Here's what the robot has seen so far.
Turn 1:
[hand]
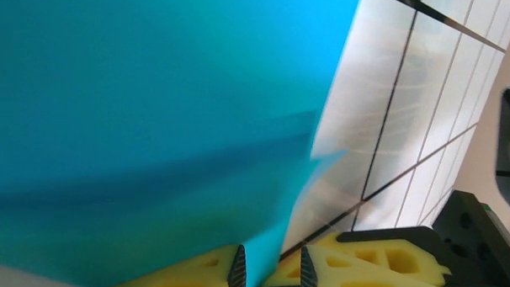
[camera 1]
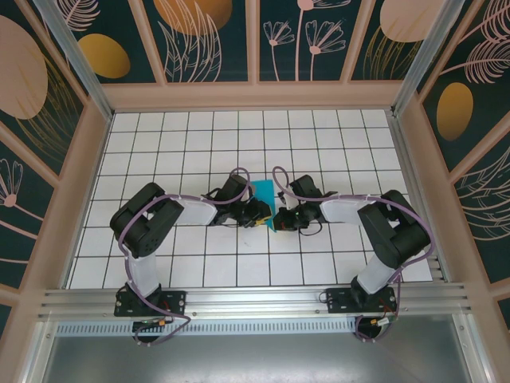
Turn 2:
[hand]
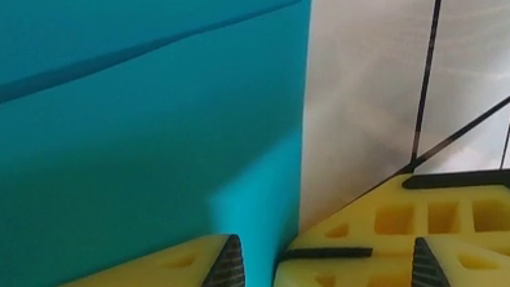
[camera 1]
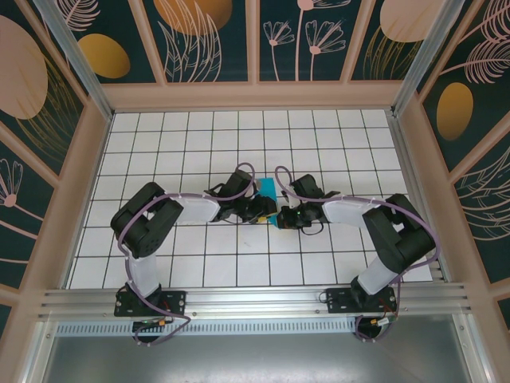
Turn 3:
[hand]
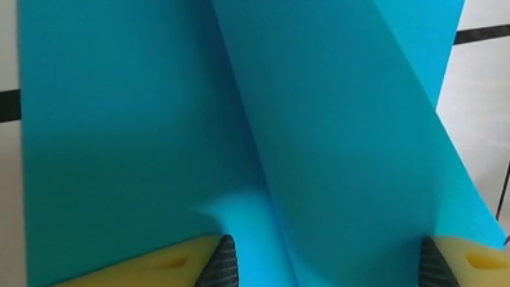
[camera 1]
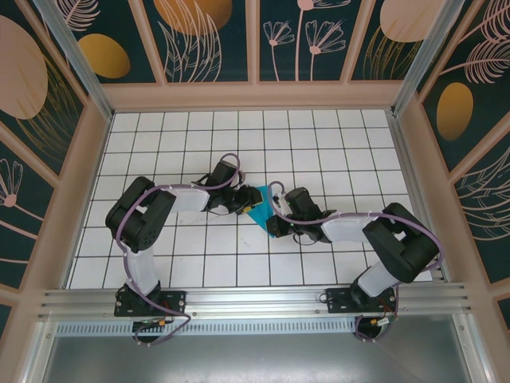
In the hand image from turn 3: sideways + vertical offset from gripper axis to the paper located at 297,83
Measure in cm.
0 left, then 4 up
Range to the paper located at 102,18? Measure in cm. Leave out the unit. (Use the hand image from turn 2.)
7
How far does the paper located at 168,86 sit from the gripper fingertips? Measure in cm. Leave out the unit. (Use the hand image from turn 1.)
6
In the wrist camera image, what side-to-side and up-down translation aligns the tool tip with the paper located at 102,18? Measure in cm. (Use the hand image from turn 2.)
3 left, then 5 up
